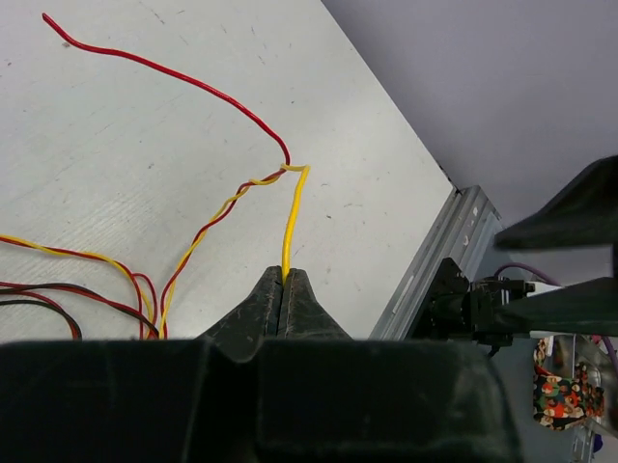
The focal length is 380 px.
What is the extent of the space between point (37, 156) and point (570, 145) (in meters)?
0.724

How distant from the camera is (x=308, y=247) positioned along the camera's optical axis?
1.598 feet

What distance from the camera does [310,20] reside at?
1.900ft

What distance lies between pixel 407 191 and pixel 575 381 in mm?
481

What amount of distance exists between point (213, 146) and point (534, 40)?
473mm

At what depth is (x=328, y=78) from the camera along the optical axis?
0.574 meters

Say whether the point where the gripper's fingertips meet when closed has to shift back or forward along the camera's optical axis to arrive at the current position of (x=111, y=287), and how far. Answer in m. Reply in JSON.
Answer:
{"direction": "forward", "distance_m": 0.202}

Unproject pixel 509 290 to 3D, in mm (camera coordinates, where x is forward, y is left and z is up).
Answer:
(479, -264, -71)

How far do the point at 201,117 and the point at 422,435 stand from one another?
1.498 ft

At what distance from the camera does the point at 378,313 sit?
529 millimetres

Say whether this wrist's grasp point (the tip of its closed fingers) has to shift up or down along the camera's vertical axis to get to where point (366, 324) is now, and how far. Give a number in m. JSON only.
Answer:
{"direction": "down", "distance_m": 0.105}

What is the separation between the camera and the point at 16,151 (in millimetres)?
331

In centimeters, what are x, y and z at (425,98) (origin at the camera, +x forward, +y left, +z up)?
(66.7, -21.8, 24.1)

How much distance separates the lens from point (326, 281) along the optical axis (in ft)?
1.613

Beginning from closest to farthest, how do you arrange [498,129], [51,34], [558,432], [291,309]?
[291,309], [51,34], [498,129], [558,432]

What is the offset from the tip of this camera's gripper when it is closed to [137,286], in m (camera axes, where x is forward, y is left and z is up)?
(0.212, 0.152, -0.033)

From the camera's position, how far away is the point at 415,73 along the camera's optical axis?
64.4 centimetres

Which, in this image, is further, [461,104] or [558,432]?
[558,432]

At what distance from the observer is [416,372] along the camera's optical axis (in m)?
0.032

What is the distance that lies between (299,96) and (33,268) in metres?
0.384

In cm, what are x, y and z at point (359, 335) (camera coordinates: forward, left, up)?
(50.3, -7.7, -13.3)

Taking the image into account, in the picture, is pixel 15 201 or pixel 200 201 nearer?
pixel 15 201

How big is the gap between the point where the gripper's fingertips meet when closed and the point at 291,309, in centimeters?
4.8

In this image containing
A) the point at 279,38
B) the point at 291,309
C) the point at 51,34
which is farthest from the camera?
the point at 279,38

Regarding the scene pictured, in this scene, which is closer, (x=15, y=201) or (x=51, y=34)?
(x=15, y=201)

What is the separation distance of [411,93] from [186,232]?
48.6 cm

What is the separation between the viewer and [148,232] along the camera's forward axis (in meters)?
0.380
